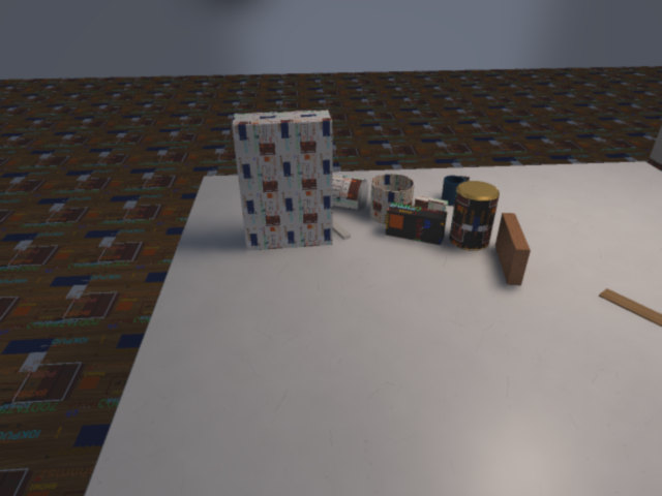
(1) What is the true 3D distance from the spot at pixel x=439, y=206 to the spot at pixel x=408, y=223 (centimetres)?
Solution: 13.3 centimetres
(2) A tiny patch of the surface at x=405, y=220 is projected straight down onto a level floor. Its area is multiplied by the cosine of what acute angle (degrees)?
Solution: 90°
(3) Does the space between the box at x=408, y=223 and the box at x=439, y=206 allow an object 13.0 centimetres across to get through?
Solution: No
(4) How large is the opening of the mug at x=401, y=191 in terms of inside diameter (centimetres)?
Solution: 8.2 centimetres
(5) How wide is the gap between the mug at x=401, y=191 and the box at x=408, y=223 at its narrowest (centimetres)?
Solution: 0.7 centimetres
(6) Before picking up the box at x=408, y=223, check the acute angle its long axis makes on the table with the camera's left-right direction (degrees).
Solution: 21°
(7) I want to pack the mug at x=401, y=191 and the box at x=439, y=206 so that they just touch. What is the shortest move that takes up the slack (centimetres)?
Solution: 2.0 centimetres
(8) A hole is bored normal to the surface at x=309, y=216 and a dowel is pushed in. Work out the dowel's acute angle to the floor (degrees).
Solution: 0°
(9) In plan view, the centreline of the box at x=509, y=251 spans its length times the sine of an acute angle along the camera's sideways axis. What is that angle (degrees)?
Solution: 7°
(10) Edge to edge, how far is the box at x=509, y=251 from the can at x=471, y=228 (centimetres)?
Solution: 1.0 centimetres
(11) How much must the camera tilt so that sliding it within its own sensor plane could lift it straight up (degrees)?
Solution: 33°
